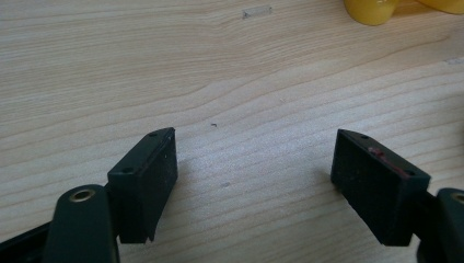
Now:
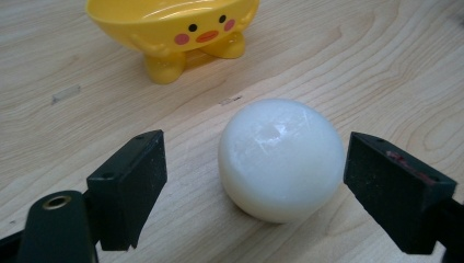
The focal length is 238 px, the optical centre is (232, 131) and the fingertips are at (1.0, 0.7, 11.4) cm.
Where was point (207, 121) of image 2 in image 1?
[431, 77]
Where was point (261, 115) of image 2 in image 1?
out of view
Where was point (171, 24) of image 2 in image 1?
out of view
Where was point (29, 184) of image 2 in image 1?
[226, 91]
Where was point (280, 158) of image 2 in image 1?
out of view
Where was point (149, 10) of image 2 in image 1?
out of view
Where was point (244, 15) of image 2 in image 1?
out of view
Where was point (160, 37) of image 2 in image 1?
out of view
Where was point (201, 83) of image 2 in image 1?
[417, 34]
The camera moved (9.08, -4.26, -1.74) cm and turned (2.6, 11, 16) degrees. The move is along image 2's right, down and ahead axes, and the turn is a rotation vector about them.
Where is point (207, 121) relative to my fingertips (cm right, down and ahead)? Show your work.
Same point in image 1: (431, 77)
Lens distortion: small
With the camera's turn undone = (431, 77) rotated by (-2.6, -11, -16) degrees = (345, 54)
Disparity in x = 345 - 207 = 138 px
Pixels from centre = 345 - 232 = 113 px
Depth = (focal length · move right - pixels from centre · move ahead) / disparity = (238 · 9.08 - 113 · (-1.74)) / 138 = (2161.04 - (-196.62)) / 138 = 2357.66 / 138 = 17.1 cm
Right of the camera = (x - centre x) · depth / focal length = (207 - 232) · 17.1 / 238 = -1.8 cm
Down from the camera = (y - centre y) · depth / focal length = (121 - 131) · 17.1 / 238 = -0.7 cm
From the fingertips = (right, down, depth) - fingertips = (-1.8, -0.7, 17.1) - (1.0, 0.7, 11.4) = (-2.8, -1.4, 5.7) cm
Between the fingers? no
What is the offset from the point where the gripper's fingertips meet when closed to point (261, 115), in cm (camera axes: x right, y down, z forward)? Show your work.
Same point in image 1: out of view, so can't triangulate
Estimated depth ≈ 12.4 cm
Right of the camera = (x - centre x) · depth / focal length = (261 - 232) · 12.4 / 238 = 1.5 cm
Down from the camera = (y - centre y) · depth / focal length = (115 - 131) · 12.4 / 238 = -0.8 cm
From the fingertips = (right, down, depth) - fingertips = (1.5, -0.8, 12.4) - (1.0, 0.7, 11.4) = (0.5, -1.5, 1.0) cm
Between the fingers? maybe
